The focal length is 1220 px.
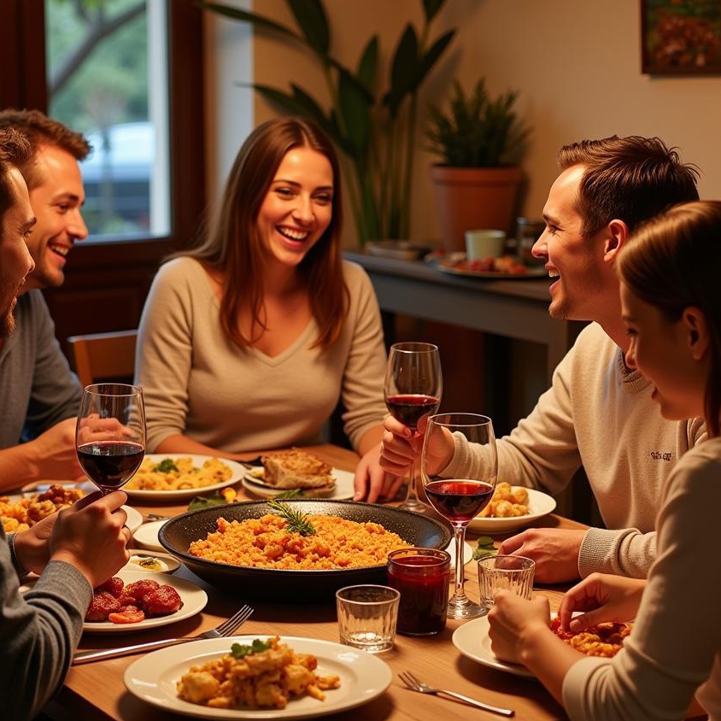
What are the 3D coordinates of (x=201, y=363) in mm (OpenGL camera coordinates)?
(-373, -7, -2851)

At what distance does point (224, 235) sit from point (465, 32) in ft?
6.12

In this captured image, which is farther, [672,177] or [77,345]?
[77,345]

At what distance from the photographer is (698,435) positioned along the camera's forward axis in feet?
6.35

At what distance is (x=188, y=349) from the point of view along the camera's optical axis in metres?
2.83

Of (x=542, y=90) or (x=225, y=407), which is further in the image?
(x=542, y=90)

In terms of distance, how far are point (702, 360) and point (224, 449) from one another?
65.9 inches

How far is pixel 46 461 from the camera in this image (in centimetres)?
227

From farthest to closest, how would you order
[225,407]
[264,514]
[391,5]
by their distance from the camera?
[391,5] > [225,407] > [264,514]

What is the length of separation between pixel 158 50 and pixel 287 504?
308cm

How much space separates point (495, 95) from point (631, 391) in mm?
2473

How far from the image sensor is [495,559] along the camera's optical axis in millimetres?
1663

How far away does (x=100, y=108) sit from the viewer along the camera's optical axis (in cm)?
455

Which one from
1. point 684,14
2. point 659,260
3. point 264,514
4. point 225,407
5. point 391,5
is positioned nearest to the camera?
point 659,260

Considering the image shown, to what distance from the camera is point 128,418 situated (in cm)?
169

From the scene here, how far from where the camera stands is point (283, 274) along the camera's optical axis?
3.00 metres

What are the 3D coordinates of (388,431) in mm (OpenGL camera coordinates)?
(47, -122, -2097)

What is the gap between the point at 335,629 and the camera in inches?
64.8

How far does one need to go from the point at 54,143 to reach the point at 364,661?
64.8 inches

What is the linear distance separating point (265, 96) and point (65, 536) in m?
3.14

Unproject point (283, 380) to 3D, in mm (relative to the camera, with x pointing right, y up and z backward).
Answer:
(-181, -47, -2861)

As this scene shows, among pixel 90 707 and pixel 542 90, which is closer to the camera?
pixel 90 707

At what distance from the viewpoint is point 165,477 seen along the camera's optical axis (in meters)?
2.25
